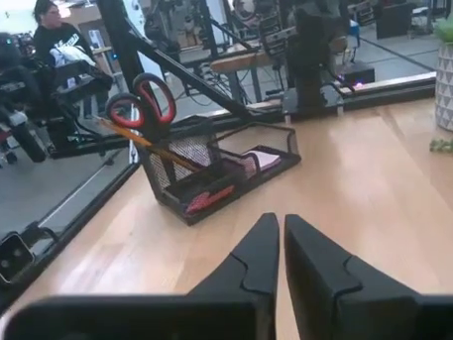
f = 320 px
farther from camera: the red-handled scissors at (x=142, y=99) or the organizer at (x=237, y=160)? organizer
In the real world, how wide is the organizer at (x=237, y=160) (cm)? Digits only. 11.5
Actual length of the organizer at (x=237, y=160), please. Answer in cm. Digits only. 21.7
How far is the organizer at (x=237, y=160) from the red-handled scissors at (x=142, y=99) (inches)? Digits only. 5.8
